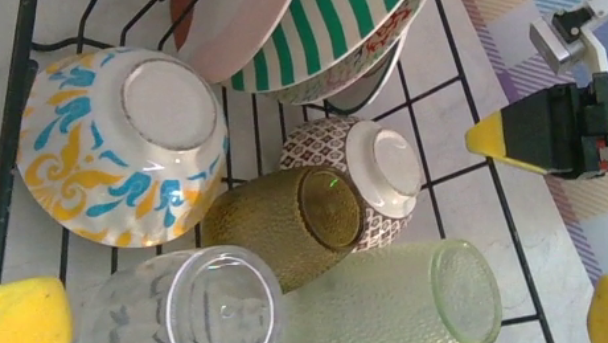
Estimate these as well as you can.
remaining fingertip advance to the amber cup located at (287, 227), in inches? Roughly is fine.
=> 6 in.
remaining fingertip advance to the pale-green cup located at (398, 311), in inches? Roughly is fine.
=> 5 in.
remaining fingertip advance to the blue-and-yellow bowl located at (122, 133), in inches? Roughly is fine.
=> 6 in.
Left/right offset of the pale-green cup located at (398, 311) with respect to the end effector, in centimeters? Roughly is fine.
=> 4 cm right.
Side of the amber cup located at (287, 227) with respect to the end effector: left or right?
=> Left.
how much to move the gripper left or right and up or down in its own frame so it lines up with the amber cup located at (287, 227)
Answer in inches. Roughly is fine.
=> 1 in left / 4 in down.
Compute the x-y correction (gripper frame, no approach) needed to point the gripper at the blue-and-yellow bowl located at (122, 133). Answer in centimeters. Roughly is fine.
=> 10 cm left / 5 cm down.
